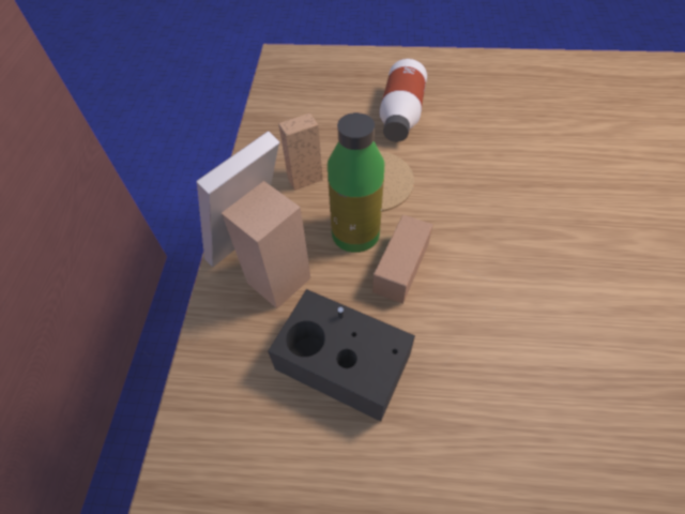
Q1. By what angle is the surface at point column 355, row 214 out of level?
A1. Around 90°

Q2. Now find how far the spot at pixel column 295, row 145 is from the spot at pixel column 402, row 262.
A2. Around 16.4 centimetres

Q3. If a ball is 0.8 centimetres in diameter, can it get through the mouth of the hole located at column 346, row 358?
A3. Yes

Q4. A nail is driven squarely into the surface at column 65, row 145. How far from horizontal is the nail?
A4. Around 0°

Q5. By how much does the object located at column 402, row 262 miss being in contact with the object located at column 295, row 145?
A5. Around 11.4 centimetres

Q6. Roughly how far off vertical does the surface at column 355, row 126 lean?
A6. Around 90°

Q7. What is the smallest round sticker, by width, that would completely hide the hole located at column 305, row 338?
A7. Around 3.2 centimetres

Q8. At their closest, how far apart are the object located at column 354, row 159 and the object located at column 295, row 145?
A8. Around 5.8 centimetres

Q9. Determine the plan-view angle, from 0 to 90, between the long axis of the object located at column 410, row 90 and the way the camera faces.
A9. Around 14°

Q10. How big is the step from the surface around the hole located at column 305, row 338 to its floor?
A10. Around 3.4 centimetres

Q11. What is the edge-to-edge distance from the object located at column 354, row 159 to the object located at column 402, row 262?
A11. Around 1.8 centimetres

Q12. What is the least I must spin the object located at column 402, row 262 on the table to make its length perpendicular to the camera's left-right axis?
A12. Around 26°

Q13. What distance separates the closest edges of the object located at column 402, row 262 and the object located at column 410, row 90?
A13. Around 12.8 centimetres

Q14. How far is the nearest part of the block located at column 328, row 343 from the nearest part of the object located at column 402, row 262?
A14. Around 4.3 centimetres

